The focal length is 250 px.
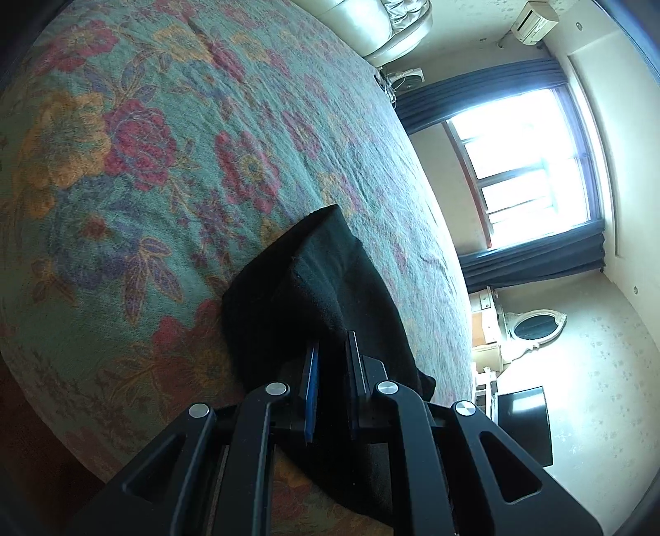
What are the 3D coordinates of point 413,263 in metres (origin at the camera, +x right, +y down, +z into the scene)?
(0.182, -0.024, 0.538)

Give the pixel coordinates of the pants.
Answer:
(312, 289)

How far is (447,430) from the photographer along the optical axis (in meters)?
0.062

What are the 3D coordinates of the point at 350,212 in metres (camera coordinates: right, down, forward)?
(0.026, -0.082, 0.328)

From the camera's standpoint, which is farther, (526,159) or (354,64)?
(526,159)

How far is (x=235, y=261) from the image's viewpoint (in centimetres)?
15.4

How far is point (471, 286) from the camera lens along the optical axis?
10.212 ft

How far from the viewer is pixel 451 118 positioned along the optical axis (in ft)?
8.556

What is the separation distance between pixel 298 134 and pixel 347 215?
0.120m

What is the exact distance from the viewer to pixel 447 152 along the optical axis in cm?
274.7

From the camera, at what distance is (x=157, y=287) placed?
0.337ft

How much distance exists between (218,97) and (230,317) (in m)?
0.188

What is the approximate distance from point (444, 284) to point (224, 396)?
2.862 ft

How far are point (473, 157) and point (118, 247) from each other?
12.126ft

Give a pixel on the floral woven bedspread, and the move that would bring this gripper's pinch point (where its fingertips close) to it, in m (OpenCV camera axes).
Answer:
[144, 165], offset (-0.106, -0.097, -0.026)

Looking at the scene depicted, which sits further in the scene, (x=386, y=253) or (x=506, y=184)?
(x=506, y=184)

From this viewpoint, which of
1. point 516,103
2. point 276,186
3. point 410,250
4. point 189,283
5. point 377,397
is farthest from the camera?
point 516,103

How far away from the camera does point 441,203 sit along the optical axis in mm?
3040

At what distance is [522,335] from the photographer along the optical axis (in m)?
2.428
